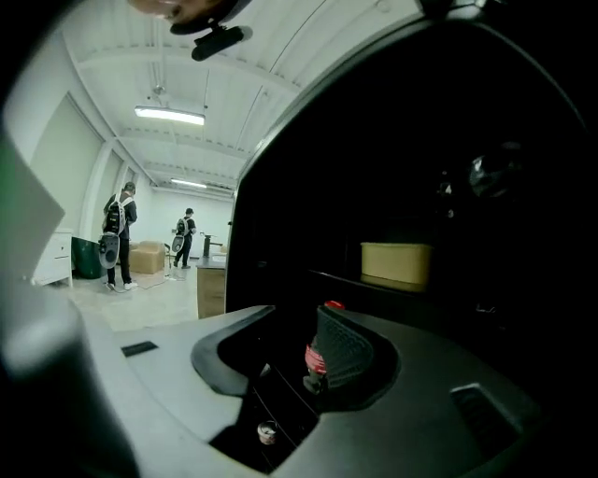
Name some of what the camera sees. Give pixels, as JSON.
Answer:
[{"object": "soda bottle", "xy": [316, 359]}]

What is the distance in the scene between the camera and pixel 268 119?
2027 mm

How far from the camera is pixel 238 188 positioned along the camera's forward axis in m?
0.247

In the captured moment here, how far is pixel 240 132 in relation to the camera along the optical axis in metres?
2.334

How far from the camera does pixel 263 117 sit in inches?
77.51
